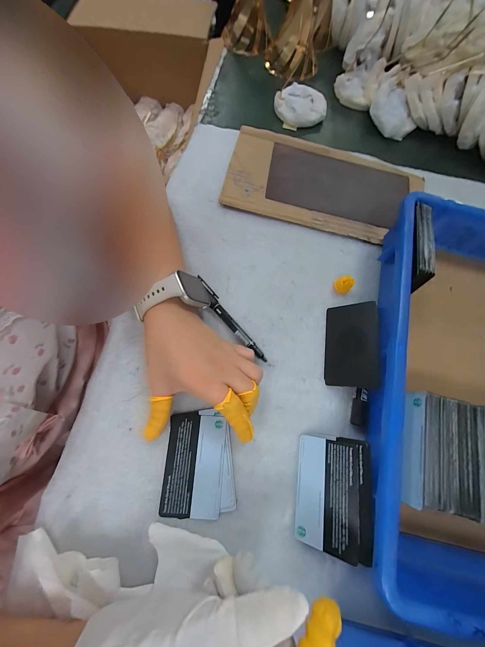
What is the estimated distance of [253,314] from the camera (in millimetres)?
286

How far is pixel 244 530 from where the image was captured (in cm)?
21.9

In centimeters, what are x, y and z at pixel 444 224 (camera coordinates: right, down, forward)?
(23.4, -11.5, 28.9)

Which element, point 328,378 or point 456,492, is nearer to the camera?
point 456,492

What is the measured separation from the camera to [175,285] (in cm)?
23.1

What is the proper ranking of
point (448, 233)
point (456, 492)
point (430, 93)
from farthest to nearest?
point (430, 93) → point (448, 233) → point (456, 492)

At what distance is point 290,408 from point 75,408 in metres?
0.280

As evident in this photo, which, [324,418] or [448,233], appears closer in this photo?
[324,418]

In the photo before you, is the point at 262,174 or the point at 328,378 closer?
the point at 328,378

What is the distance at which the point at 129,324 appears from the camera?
0.900 ft

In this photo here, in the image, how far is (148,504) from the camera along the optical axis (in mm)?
223

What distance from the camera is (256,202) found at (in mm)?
331

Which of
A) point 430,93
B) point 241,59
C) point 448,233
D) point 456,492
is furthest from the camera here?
point 241,59

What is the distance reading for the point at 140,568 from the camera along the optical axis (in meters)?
0.206

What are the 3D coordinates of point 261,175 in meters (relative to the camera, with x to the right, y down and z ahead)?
(0.026, -0.200, 0.336)

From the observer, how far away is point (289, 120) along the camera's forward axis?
38.2 centimetres

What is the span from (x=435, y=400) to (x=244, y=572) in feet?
0.635

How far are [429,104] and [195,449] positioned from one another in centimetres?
55.8

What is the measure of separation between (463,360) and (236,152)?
38.4 cm

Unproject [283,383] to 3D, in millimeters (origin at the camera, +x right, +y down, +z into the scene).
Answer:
(44, 64, 265)

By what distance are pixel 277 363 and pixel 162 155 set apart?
2.183 ft

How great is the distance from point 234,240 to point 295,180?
12.6cm

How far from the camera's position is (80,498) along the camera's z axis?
221 mm
